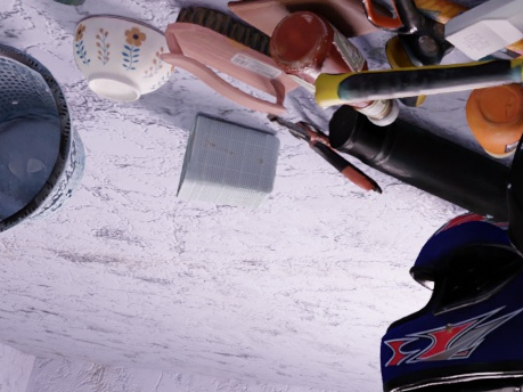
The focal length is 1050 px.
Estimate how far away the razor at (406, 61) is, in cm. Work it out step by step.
Edge pixels: (392, 37), (421, 104)
Physical span across the line of sight ~ 7.1 cm
Span in the image = sqrt((421 - 392)**2 + (104 - 37)**2) = 73 px
Depth = focal length * physical span / span in the image = 1050 * 7.1 / 73 = 102.1 cm
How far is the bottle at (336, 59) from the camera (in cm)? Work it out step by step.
Edge pixels: (281, 19), (387, 125)
Physical span across the line of sight ~ 14.3 cm
Span in the image = sqrt((387 - 281)**2 + (125 - 19)**2) = 150 px
Depth = focal length * physical span / span in the image = 1050 * 14.3 / 150 = 100.1 cm
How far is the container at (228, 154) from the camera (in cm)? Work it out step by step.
Edge pixels: (184, 155), (275, 173)
Physical span across the line of sight ~ 11.6 cm
Span in the image = sqrt((275 - 184)**2 + (173 - 155)**2) = 93 px
Depth = focal length * physical span / span in the image = 1050 * 11.6 / 93 = 131.0 cm
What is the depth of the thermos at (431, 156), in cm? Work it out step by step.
Edge pixels: (331, 117), (506, 195)
Physical span across the line of sight ~ 22.3 cm
Span in the image = sqrt((506 - 331)**2 + (195 - 117)**2) = 192 px
Depth = focal length * physical span / span in the image = 1050 * 22.3 / 192 = 122.0 cm
